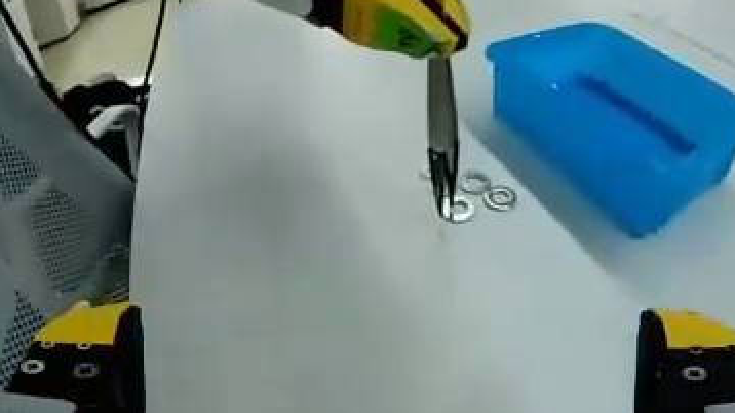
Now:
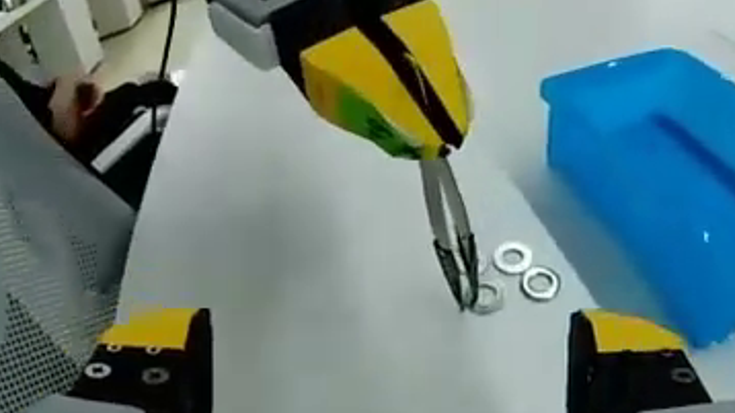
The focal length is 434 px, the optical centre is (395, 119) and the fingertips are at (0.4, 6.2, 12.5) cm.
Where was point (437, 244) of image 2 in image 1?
[431, 150]
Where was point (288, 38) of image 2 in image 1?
out of view
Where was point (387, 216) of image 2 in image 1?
[368, 158]
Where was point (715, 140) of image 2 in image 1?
[633, 92]
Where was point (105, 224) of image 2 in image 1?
[105, 188]
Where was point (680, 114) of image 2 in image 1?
[601, 73]
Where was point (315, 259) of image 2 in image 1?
[310, 197]
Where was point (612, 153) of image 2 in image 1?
[549, 100]
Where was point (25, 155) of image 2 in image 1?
[31, 124]
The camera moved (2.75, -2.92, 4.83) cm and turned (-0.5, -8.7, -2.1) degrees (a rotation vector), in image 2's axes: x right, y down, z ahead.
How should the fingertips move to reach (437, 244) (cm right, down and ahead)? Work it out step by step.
In image 1: (431, 150)
Lens distortion: small
With the camera's turn undone = (431, 150) rotated by (0.5, 8.7, 2.1) degrees = (498, 149)
Disparity in y = 149 - 244 = -95 px
Pixels from centre = 149 - 119 = 30 px
Depth = (focal length · move down - pixels from centre · move ahead) / disparity = (434 · (-2.92) - 30 · 4.83) / (-95) = (-1267.28 - 144.9) / (-95) = -1412.18 / (-95) = 14.9 cm
Right of the camera ≈ 1.5 cm
Down from the camera ≈ 4.5 cm
From the fingertips = (right, down, depth) - fingertips = (1.5, 4.5, 14.9) - (0.4, 6.2, 12.5) = (1.1, -1.7, 2.4) cm
Would closing now pinch that exact spot? no
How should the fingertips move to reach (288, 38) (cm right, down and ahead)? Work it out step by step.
In image 1: out of view, so can't triangulate
Depth ≈ 13.1 cm
Right of the camera = (x - centre x) · depth / focal length = (288 - 395) · 13.1 / 434 = -3.2 cm
Down from the camera = (y - centre y) · depth / focal length = (38 - 119) · 13.1 / 434 = -2.4 cm
From the fingertips = (right, down, depth) - fingertips = (-3.2, -2.4, 13.1) - (0.4, 6.2, 12.5) = (-3.6, -8.6, 0.6) cm
Would closing now pinch that exact spot? no
